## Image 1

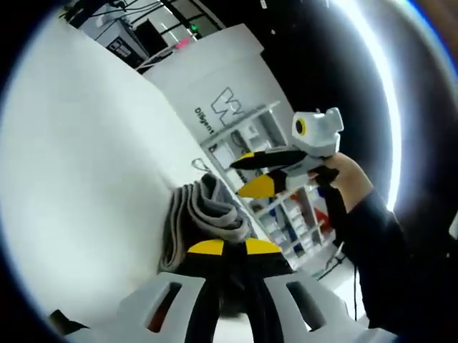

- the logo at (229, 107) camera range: 2.52 m
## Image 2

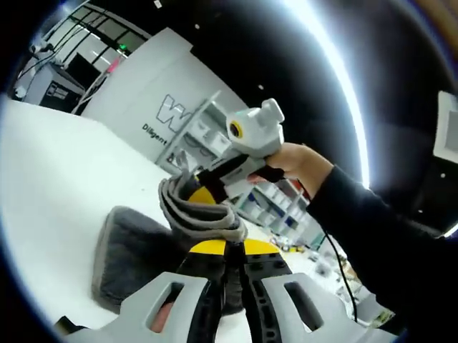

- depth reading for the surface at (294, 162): 0.25 m
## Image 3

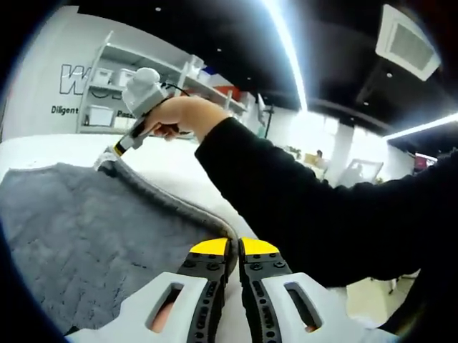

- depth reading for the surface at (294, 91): 3.55 m
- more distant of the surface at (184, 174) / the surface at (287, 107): the surface at (287, 107)
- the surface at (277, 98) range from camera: 4.35 m
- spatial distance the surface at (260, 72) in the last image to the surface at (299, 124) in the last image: 2.24 m
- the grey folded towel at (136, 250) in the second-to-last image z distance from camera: 0.15 m
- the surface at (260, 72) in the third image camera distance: 3.10 m
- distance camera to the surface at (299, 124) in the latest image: 4.47 m
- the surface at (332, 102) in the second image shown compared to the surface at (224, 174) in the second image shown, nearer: the surface at (224, 174) in the second image shown
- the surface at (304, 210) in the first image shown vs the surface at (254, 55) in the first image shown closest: the surface at (254, 55) in the first image shown
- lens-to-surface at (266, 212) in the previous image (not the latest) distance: 3.22 m
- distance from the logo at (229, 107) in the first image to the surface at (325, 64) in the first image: 1.82 m
